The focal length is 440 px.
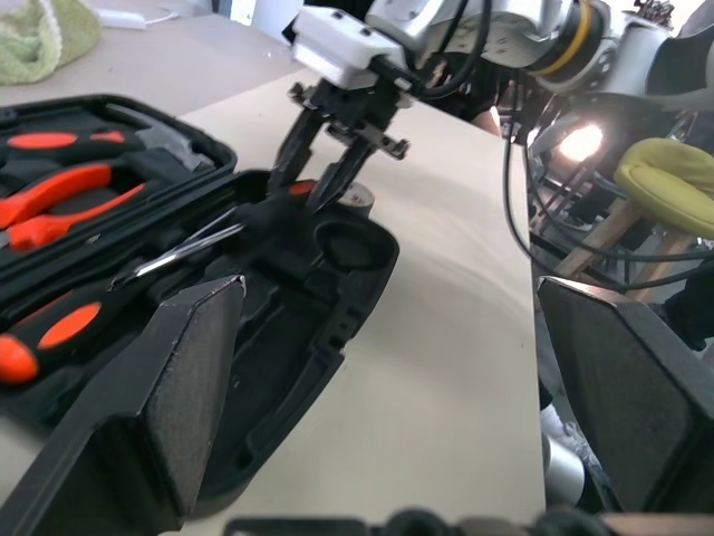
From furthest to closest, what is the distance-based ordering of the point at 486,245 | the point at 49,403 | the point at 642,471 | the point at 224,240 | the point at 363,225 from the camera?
1. the point at 486,245
2. the point at 363,225
3. the point at 224,240
4. the point at 49,403
5. the point at 642,471

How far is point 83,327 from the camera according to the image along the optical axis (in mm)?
194

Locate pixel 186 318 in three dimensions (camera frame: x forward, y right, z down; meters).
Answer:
(0.073, -0.028, 0.008)

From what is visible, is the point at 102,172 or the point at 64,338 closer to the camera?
the point at 64,338

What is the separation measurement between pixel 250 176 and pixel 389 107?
117mm

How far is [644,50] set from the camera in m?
0.307

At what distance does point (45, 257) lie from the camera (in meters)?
0.207

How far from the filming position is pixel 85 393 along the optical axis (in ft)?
0.200

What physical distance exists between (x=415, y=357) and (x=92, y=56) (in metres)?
0.434

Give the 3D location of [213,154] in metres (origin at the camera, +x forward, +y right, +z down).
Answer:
(0.345, -0.113, -0.090)

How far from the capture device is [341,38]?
22.7 cm

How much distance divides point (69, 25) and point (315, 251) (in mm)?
344

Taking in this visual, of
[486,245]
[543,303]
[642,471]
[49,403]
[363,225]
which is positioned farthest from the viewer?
[486,245]

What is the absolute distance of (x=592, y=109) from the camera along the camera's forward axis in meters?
0.342

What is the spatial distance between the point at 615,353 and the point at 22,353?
0.672ft

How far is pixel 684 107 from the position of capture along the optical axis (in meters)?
0.305

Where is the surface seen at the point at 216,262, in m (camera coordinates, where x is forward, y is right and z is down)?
(0.258, -0.082, -0.003)

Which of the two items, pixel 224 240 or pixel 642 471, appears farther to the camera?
pixel 224 240

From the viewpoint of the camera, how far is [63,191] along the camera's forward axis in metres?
0.253

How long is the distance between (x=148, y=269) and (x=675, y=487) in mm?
233

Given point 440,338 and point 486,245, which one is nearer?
point 440,338

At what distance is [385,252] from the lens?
0.326m

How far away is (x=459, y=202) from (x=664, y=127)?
192mm
